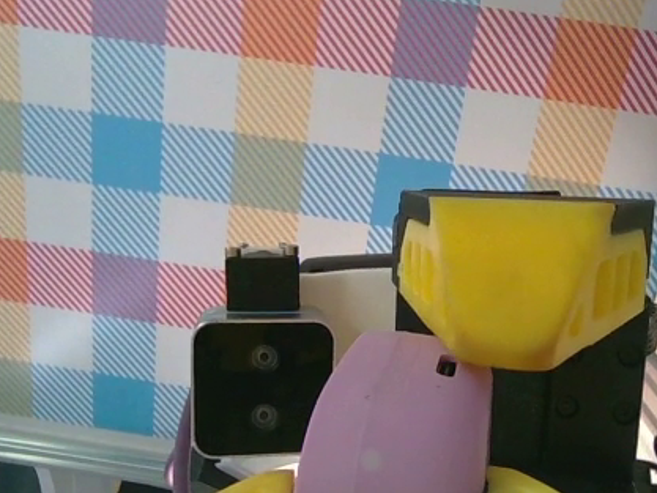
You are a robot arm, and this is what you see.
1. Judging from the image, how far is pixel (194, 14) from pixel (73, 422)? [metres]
0.580 metres
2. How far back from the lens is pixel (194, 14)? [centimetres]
72.6 centimetres
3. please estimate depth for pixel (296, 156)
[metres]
0.751 metres
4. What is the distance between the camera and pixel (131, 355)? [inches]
33.5 inches
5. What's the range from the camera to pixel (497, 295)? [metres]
0.097 metres
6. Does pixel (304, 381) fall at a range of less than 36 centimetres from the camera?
yes
